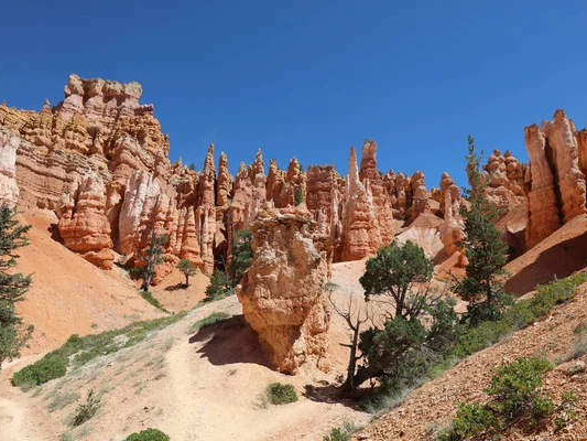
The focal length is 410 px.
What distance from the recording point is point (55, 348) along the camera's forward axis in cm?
2432

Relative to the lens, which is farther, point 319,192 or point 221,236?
point 319,192

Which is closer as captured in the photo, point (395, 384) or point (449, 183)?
point (395, 384)

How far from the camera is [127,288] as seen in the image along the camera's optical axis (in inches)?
1481

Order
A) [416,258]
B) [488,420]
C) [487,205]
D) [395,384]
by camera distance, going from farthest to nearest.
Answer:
[487,205]
[416,258]
[395,384]
[488,420]

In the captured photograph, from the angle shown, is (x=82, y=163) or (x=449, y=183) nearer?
(x=82, y=163)

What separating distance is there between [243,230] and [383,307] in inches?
770

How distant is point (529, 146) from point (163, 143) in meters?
51.6

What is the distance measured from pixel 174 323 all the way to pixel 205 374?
27.8 ft

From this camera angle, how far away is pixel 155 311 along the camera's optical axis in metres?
34.9

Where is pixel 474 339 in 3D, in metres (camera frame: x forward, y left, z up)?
(13.10, -5.85, -3.83)

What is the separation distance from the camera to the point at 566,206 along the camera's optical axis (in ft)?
111

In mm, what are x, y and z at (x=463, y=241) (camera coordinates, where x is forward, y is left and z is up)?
(24317, -10191, -1291)

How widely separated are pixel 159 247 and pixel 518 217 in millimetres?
39697

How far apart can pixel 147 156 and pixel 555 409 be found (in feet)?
188

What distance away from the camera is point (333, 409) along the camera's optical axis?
46.1 ft

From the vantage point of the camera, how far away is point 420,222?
5892 cm

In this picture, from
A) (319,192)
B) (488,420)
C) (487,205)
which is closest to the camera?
(488,420)

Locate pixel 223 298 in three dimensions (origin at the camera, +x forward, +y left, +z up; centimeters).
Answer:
(2914, 496, -549)

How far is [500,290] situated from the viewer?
20.7 meters

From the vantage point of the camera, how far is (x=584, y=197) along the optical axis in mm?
32648

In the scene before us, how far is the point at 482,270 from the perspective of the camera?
838 inches

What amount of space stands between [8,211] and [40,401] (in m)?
9.11
